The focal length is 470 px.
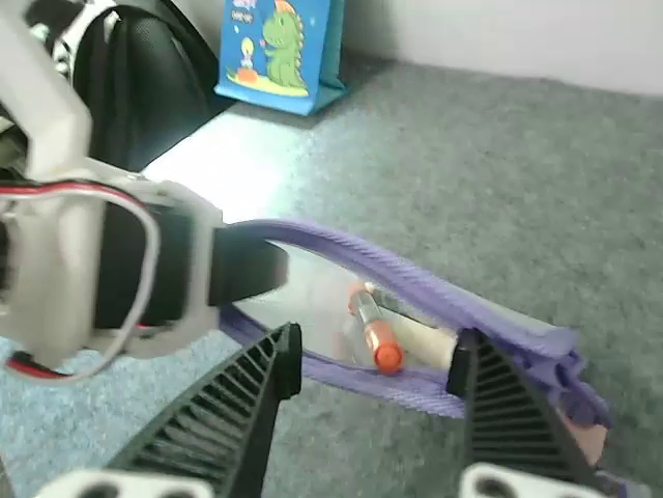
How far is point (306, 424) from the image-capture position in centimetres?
31.3

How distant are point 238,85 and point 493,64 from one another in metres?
0.353

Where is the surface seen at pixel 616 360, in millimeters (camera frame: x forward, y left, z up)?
(280, -164, -66)

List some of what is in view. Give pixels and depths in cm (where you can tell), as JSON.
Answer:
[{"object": "marker", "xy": [372, 332]}, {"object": "blue dinosaur box", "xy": [280, 47], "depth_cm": 60.4}]

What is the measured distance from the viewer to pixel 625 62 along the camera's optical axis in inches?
16.87

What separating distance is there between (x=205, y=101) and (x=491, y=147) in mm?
547

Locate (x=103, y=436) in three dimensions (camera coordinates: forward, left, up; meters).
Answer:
(0.355, 0.181, -0.141)

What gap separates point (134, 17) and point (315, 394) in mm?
704

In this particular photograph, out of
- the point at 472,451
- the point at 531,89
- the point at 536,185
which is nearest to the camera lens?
the point at 472,451

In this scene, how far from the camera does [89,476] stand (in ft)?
0.222

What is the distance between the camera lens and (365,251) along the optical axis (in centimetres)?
15.7

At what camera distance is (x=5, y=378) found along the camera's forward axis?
428 mm

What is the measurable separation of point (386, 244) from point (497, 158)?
133 mm

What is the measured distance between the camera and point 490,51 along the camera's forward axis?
519 millimetres

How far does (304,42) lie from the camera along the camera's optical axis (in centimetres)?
57.3

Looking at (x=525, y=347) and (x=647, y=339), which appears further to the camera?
(x=647, y=339)

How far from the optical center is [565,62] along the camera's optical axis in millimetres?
469

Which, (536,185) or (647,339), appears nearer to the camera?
(647,339)
